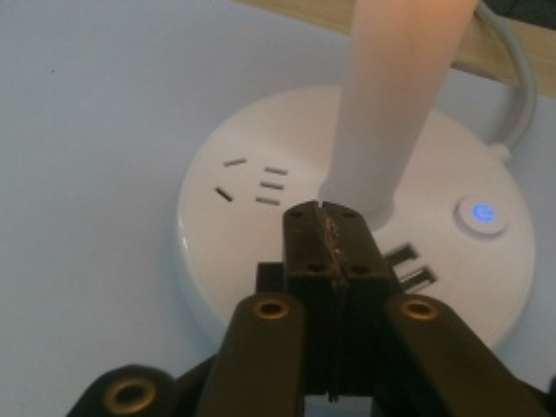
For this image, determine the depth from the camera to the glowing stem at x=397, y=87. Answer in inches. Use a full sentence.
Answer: Along the camera's viewing axis, the glowing stem at x=397, y=87 is 4 in out.
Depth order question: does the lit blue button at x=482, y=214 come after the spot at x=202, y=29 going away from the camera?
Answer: No
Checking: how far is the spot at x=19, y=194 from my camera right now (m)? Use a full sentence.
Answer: The estimated depth of the spot at x=19, y=194 from the camera is 0.17 m.
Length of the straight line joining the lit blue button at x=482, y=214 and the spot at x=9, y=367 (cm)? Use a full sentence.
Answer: A string stretched from the lit blue button at x=482, y=214 to the spot at x=9, y=367 would measure 16 cm.
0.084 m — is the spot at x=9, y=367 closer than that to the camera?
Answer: No
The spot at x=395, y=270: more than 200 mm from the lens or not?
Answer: No
